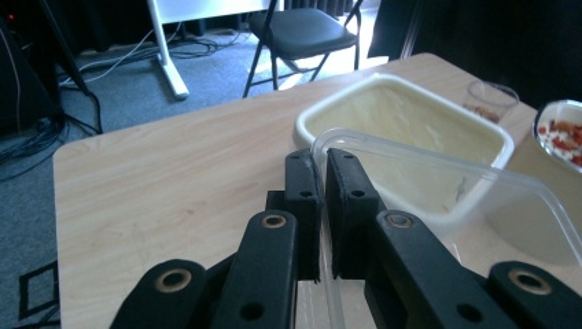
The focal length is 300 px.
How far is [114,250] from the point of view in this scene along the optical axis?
32.8cm

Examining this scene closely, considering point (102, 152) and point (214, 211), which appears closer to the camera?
point (214, 211)

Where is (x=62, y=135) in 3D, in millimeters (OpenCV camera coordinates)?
(-1026, -134, 1326)

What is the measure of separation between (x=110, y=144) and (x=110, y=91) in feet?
4.569

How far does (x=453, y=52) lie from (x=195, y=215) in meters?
1.636

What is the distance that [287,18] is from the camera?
1.258 meters

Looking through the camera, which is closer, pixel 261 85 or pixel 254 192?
pixel 254 192

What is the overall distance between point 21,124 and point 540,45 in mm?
2160

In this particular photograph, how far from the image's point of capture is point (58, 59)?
1.439 metres

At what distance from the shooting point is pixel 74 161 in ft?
1.364

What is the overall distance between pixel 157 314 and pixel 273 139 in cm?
42.9

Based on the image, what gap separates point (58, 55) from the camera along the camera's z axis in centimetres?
136.4

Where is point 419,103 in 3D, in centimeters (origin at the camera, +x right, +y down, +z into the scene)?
(13.8, -6.6, 32.1)

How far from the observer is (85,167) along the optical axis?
16.10 inches

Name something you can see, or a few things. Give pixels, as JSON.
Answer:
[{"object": "lid", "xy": [439, 178]}]

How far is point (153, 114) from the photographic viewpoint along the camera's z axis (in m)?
1.469

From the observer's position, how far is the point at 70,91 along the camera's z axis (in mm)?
1570

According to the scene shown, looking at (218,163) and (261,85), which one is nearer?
(218,163)
